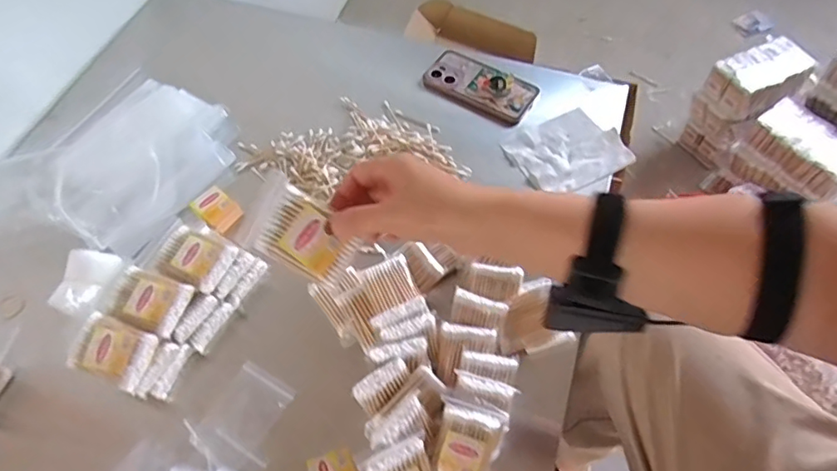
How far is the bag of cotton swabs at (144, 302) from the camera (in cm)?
55.3
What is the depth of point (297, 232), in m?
0.418
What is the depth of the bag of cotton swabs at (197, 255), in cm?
58.9
